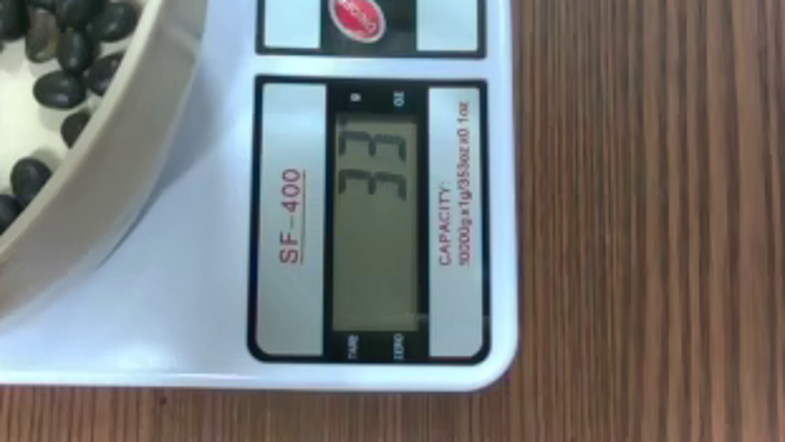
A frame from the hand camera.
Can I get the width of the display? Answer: 2.0 cm
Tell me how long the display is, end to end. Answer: 5.2 cm
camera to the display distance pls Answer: 19.6 cm
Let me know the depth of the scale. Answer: 19.1 cm
